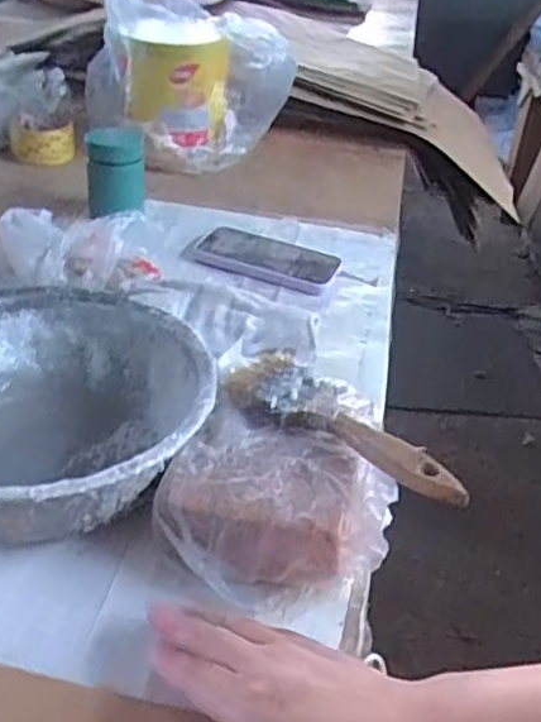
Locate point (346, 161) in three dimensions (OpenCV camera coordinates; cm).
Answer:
(11.7, -30.7, 111.1)

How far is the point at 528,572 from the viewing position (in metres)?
1.415

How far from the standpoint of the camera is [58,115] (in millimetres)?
1031

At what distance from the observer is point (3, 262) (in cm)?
67.7

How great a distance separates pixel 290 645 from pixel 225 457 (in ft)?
0.420

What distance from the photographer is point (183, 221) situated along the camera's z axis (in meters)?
0.857

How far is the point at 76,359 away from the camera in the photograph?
568 millimetres

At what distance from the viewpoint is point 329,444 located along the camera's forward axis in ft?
1.483

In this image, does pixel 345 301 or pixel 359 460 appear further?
pixel 345 301

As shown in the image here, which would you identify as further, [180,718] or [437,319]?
[437,319]

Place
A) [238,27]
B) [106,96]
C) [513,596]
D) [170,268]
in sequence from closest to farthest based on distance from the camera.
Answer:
[170,268], [238,27], [106,96], [513,596]

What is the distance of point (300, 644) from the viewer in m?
0.355

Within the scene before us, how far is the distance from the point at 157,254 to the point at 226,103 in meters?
0.355

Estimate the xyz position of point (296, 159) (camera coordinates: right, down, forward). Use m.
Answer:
(0.038, -0.298, 1.073)

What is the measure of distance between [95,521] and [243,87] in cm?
71.5

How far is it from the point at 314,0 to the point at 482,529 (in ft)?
5.289

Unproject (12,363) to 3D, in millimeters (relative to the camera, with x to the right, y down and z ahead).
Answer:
(-197, 2, 550)

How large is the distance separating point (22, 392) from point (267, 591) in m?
0.253

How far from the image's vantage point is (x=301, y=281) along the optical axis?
744 millimetres

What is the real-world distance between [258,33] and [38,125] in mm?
331

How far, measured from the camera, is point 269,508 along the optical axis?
1.342ft

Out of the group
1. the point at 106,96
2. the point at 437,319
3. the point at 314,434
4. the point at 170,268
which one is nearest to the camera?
the point at 314,434

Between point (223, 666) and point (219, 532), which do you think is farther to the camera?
point (219, 532)
